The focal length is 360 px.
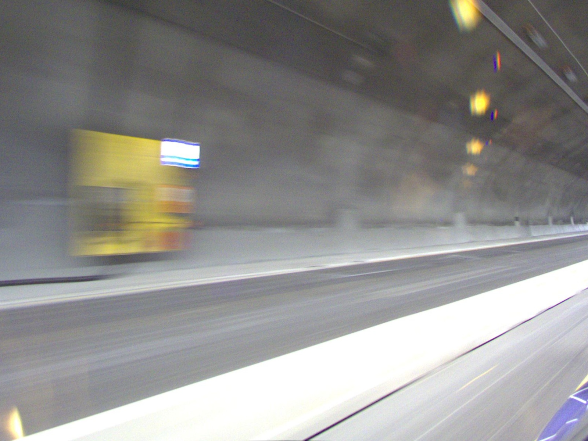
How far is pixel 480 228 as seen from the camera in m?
22.4

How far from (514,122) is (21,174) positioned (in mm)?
20858

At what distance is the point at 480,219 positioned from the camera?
74.0 ft

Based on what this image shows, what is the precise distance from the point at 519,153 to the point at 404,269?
17.0m

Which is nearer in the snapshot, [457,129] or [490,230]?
[457,129]

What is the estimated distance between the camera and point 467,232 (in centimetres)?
2100

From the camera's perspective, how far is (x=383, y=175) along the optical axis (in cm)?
1546

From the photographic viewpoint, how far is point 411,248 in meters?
16.0

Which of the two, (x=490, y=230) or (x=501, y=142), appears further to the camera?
(x=490, y=230)

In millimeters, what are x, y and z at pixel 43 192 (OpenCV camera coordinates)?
(-5330, -567, 7679)

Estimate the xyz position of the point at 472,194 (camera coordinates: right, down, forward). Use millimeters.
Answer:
(10548, -1445, 21680)

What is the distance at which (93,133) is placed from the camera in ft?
24.6

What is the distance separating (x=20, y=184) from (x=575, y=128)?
28637 mm

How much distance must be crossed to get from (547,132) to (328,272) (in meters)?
19.7

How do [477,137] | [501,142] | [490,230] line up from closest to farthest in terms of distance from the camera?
[477,137], [501,142], [490,230]

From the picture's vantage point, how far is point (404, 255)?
1410 cm

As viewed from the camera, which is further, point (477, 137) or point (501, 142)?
point (501, 142)

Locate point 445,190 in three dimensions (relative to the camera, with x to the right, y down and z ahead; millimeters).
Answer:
(7975, -1493, 19324)

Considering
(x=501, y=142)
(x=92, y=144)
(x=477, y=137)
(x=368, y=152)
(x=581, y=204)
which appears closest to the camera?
(x=92, y=144)

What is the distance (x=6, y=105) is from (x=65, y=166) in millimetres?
1483

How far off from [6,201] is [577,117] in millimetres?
27072

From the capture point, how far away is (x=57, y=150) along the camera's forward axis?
7.74 meters

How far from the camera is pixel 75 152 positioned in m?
7.96
